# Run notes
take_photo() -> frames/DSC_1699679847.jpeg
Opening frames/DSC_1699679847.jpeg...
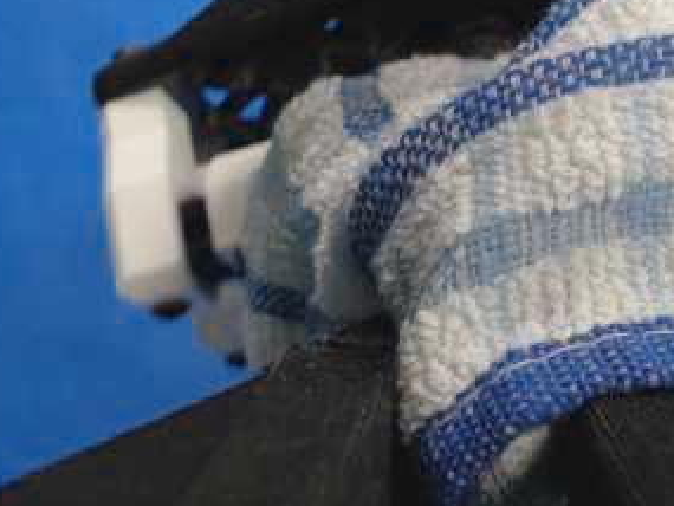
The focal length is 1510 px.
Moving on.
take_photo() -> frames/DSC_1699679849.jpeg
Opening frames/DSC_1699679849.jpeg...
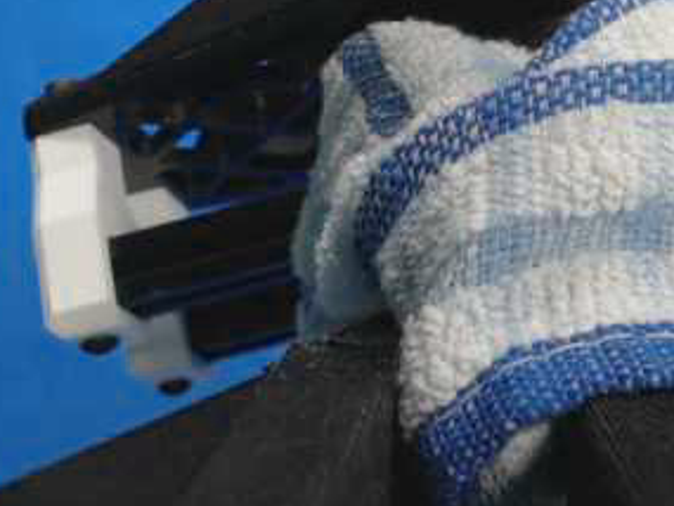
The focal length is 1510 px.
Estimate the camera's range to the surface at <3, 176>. About 545 millimetres.
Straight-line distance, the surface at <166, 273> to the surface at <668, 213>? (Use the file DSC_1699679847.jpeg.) About 95 millimetres.
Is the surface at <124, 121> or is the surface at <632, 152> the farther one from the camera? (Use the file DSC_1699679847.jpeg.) The surface at <124, 121>.
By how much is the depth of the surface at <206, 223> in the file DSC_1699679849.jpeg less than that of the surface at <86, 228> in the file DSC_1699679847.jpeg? 312 millimetres.
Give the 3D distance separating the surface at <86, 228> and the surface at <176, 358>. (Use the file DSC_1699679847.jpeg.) About 67 millimetres.
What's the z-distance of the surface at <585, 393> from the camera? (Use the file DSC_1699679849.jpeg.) About 117 millimetres.
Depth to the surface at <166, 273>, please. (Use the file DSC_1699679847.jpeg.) About 208 millimetres.
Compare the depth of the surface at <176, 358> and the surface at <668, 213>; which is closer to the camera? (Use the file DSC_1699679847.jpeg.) The surface at <668, 213>.
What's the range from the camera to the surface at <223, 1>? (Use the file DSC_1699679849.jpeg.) About 210 millimetres.
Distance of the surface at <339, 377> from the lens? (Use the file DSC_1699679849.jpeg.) About 125 millimetres.
